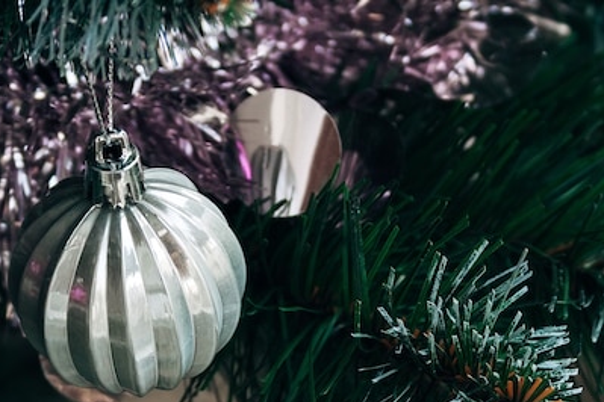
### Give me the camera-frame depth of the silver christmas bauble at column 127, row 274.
38.8 cm

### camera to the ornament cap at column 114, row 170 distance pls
39.2 cm

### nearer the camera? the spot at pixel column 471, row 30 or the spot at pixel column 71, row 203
The spot at pixel column 71, row 203

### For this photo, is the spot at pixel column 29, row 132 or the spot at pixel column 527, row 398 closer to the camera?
The spot at pixel column 527, row 398

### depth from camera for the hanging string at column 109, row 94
40.9 cm

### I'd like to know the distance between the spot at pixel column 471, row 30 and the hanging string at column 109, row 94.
12.7 cm

